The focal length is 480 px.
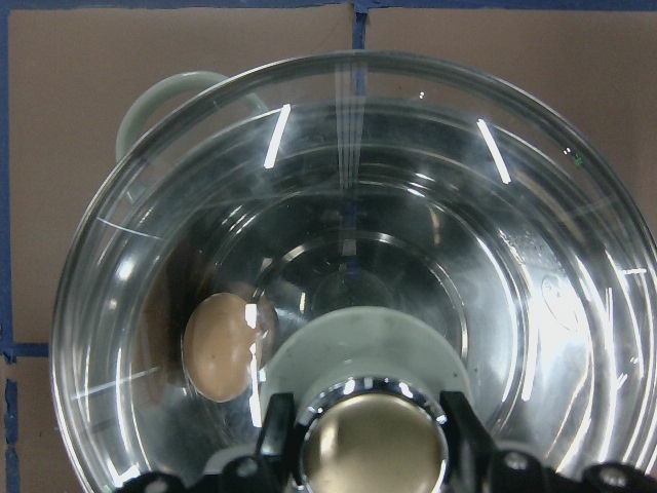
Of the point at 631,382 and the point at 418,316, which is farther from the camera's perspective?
the point at 418,316

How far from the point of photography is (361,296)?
0.945 feet

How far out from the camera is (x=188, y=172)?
19.8cm

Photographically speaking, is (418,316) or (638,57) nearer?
(418,316)

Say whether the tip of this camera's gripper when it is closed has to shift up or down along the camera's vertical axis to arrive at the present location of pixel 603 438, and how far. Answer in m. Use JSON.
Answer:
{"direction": "down", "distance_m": 0.023}

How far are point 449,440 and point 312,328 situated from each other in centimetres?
5.6

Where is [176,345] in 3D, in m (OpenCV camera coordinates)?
(-0.078, 0.050, 0.241)

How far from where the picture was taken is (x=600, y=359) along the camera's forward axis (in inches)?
8.00

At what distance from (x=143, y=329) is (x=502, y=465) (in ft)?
0.528

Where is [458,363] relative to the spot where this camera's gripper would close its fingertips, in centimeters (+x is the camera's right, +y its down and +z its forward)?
(3.1, -1.8, 0.1)

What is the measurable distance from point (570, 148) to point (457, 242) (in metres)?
0.093

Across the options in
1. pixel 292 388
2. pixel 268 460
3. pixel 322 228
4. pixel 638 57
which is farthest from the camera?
pixel 638 57

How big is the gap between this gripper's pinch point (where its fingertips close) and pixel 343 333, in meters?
0.029

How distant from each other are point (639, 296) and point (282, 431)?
0.487ft

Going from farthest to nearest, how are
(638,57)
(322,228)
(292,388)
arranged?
(638,57), (322,228), (292,388)

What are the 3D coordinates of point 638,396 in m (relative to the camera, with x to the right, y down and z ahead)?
(0.124, 0.061, 0.192)

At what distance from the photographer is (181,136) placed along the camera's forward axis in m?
0.188

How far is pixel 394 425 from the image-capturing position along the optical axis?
5.25 inches

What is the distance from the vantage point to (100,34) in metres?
0.320

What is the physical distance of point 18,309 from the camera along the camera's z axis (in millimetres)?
331

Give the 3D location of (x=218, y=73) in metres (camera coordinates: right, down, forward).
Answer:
(-0.075, -0.116, 0.319)

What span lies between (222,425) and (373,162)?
168mm

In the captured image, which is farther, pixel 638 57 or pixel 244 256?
pixel 638 57

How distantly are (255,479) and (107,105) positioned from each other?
0.293 meters

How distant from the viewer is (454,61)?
1.033ft

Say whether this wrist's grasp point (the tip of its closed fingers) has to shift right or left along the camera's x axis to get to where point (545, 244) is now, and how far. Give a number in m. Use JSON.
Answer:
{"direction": "right", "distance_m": 0.083}

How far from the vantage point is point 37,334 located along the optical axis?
1.088 feet
